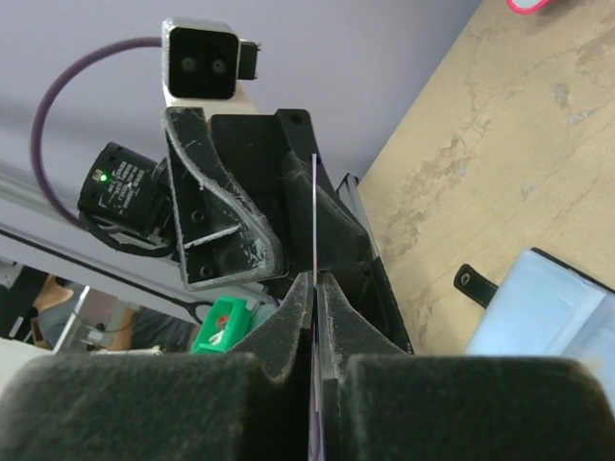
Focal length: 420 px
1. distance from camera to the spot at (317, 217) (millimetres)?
206 millimetres
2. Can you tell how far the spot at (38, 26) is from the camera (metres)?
0.60 metres
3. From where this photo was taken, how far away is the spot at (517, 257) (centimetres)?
30 centimetres
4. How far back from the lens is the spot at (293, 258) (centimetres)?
24 centimetres
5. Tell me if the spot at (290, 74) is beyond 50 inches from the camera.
no
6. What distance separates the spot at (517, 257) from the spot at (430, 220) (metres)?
0.17 metres
